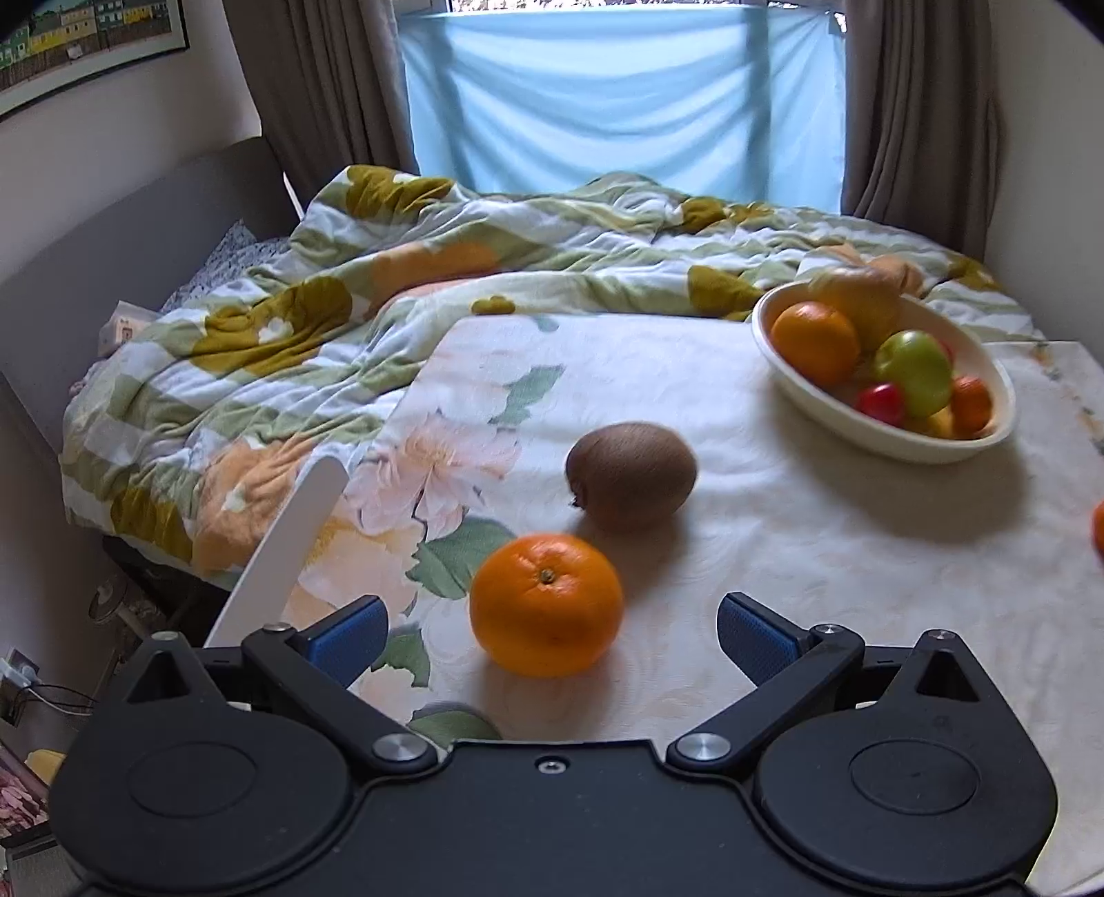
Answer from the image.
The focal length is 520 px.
What would you say the width of the kiwi is? Measure in cm. No need to be exact. Tell me briefly.
The estimated width of the kiwi is 6 centimeters.

What would you say the width of the orange is? Measure in cm. No need to be exact. Tell me briefly.
The estimated width of the orange is 6 centimeters.

So how far is the bowl located at x=890, y=441 from the orange located at x=544, y=604? Measure in cm. No need to be exact. Tell me briefly.
From the bowl to the orange it is 20 centimeters.

